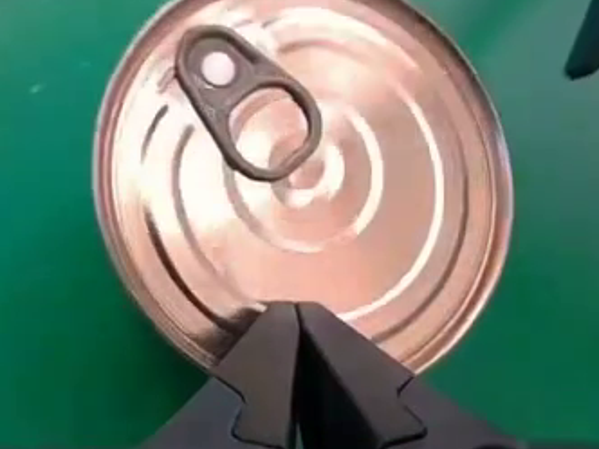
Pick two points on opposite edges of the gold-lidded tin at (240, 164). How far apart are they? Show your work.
Physical span: about 8.1 cm
Edges: (94, 162), (509, 170)
Span in pixels = sqrt((509 - 94)^2 + (170 - 162)^2) = 415 px
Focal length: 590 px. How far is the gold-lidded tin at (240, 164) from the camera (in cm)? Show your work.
Distance = focal length * physical span / span in pixels = 590 * 8.1 / 415 = 11.5 cm
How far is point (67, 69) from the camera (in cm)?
16.6
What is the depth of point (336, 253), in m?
0.111
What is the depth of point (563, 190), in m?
0.199
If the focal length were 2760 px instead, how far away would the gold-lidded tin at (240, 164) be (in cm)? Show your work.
Distance = focal length * physical span / span in pixels = 2760 * 8.1 / 415 = 53.9 cm
